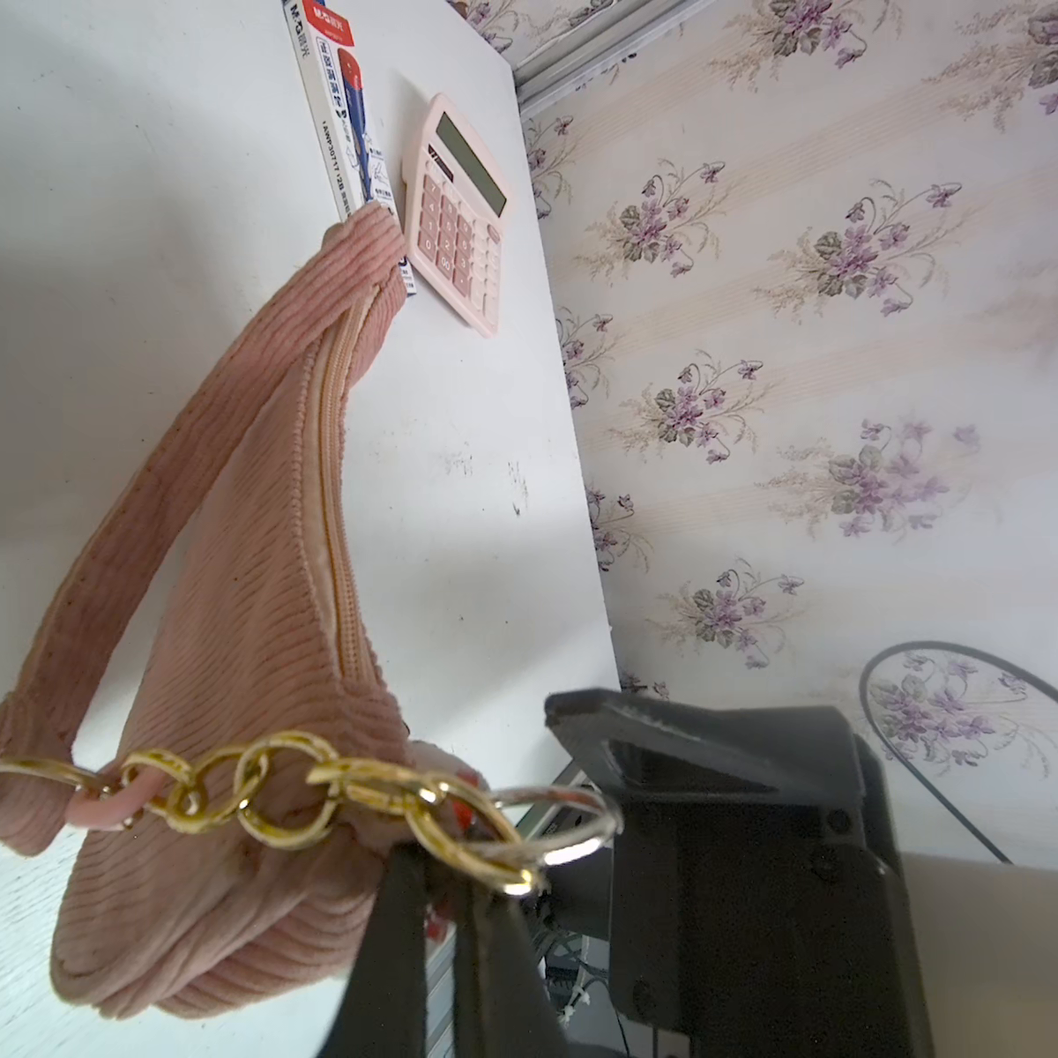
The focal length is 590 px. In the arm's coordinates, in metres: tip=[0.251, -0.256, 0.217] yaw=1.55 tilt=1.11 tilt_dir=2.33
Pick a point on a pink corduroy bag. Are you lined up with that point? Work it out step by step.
Pink corduroy bag: pixel (202, 923)
Going straight down, the gripper lands at: (448, 857)
Error right in the image ≈ -0.016 m
Error up in the image ≈ -0.012 m
Image right, in the arm's axes = (cos(yaw), sin(yaw)) = (cos(1.55), sin(1.55)) = (0.021, 1.000)
Image up, in the arm's axes = (-sin(yaw), cos(yaw)) = (-1.000, 0.021)
Move = error right × image right + error up × image up = -0.016 × (0.021, 1.000) + (-0.012) × (-1.000, 0.021) = (0.012, -0.016) m
Goal = tip + move = (0.251, -0.256) + (0.012, -0.016) = (0.263, -0.272) m
Length of the move = √(0.012² + (-0.016)²) = 0.02000 m
Lined up (within 0.02 m)? 0.02000 ≥ 0.02, so no
